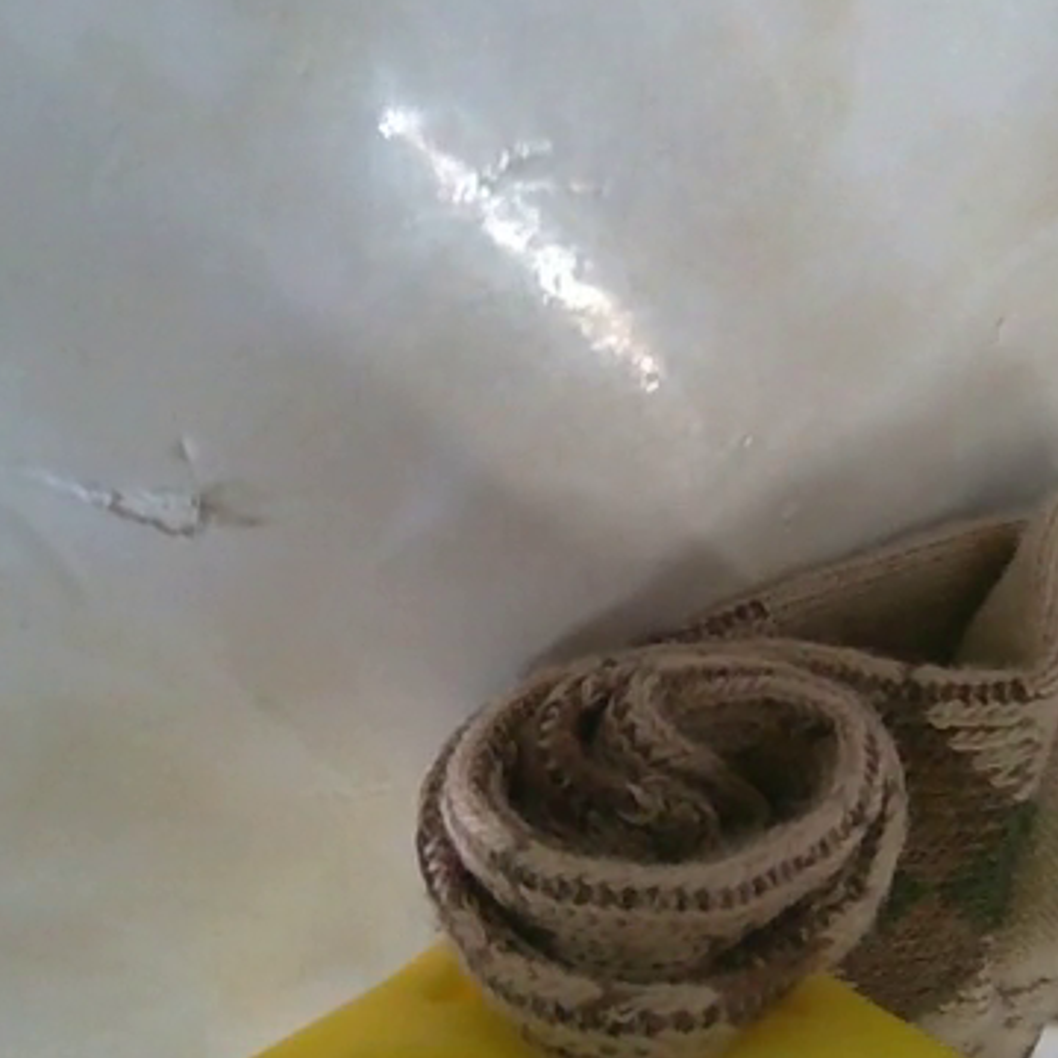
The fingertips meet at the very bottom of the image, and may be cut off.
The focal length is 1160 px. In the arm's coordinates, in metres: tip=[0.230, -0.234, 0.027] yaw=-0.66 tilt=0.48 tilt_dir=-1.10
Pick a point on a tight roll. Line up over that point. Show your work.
Tight roll: at (668, 827)
Spot straight below the gripper: (536, 861)
Gap right in the picture: about 0.005 m
Gap up in the picture: about 0.018 m
Picture right, in the arm's axes = (cos(yaw), sin(yaw)) = (cos(-0.66), sin(-0.66)) = (0.790, -0.613)
Picture up, in the arm's axes = (-sin(yaw), cos(yaw)) = (0.613, 0.790)
Move = gap right * picture right + gap up * picture up = 0.005 * (0.790, -0.613) + 0.018 * (0.613, 0.790) = (0.015, 0.011) m
Goal = tip + move = (0.230, -0.234) + (0.015, 0.011) = (0.245, -0.223) m
Distance to move = sqrt(0.015^2 + 0.011^2) = 0.019 m
Already lined up (within 0.02 m)? 0.019 < 0.02, so yes
